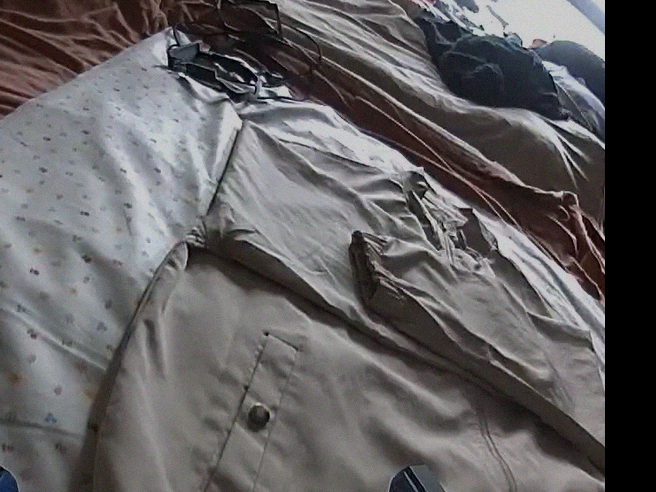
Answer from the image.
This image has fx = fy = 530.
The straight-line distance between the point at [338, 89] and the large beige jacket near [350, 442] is 0.710m.
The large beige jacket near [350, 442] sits 0.357m from the camera.
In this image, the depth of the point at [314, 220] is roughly 0.577m.
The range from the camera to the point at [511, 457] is 0.426m.
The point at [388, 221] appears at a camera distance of 0.661m.
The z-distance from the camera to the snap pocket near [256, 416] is 0.324m.
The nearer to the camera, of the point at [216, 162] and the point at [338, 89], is the point at [216, 162].
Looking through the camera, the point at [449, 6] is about 1.779m away.
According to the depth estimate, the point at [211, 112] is 0.658m from the camera.
